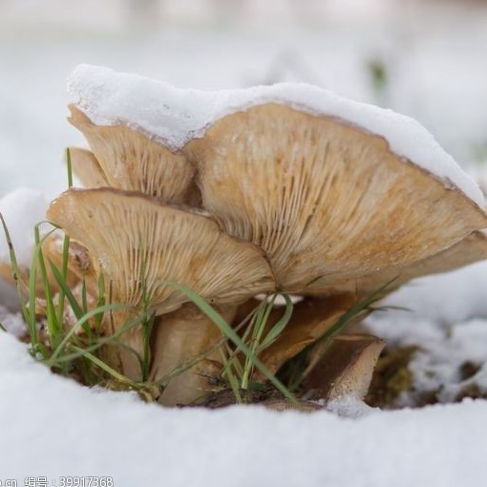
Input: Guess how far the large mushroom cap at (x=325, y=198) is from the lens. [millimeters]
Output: about 343 millimeters
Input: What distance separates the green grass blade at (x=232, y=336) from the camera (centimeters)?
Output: about 33.7 centimeters
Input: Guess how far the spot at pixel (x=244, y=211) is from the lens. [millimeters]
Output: about 354 millimeters
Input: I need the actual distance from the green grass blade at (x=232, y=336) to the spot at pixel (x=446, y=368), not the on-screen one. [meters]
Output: about 0.136 meters
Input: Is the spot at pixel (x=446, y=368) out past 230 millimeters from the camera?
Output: yep
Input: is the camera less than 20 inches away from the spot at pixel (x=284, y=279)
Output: yep
